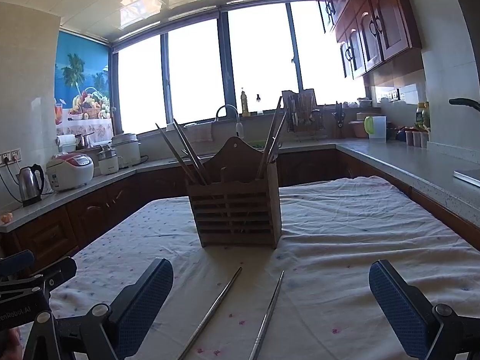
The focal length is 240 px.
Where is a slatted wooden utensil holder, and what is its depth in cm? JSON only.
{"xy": [237, 209], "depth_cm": 37.7}
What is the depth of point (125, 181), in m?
1.42
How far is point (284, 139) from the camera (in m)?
1.87
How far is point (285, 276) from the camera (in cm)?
30.1
